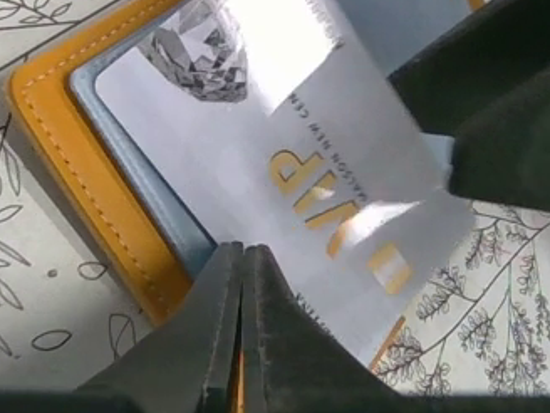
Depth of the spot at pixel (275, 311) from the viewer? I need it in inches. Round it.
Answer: Looks like 4 inches.
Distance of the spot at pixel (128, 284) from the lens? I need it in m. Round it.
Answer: Maybe 0.14 metres.
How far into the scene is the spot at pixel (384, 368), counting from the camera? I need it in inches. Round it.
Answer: Depth: 7 inches.
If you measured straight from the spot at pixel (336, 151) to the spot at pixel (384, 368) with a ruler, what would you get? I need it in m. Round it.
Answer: Straight line: 0.06 metres.
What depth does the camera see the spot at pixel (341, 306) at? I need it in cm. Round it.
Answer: 17 centimetres from the camera.
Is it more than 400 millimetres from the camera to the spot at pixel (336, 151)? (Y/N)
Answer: N
